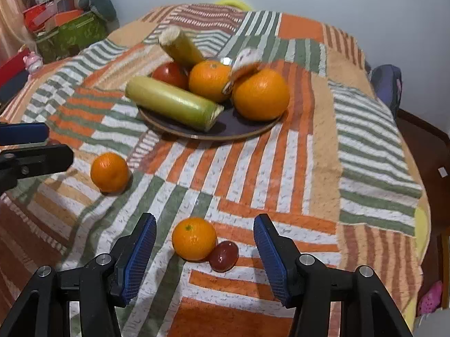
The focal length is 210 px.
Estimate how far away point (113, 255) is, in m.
0.081
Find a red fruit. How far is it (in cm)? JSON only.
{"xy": [172, 73], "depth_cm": 24.0}
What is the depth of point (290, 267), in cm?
7.1
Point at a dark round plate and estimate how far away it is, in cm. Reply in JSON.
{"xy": [229, 126], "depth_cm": 23.6}
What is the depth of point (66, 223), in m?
0.159
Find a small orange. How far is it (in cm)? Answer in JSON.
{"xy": [193, 236], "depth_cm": 14.6}
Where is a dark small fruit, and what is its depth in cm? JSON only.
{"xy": [222, 259], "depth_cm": 14.3}
